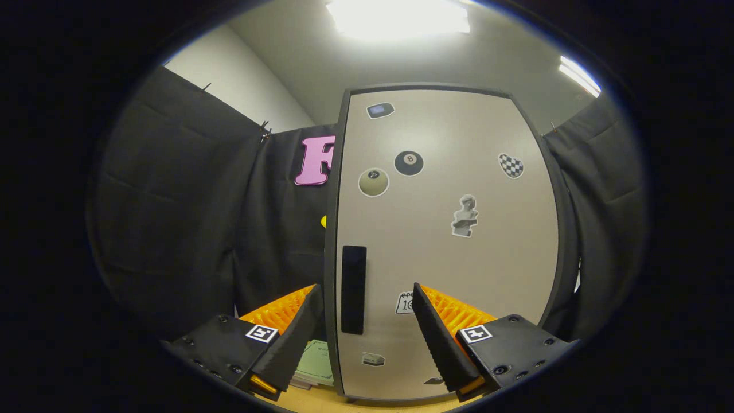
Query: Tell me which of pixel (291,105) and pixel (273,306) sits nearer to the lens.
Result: pixel (273,306)
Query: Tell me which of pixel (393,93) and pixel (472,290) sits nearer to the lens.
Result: pixel (472,290)
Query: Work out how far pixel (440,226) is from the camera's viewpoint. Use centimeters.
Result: 22.6 cm
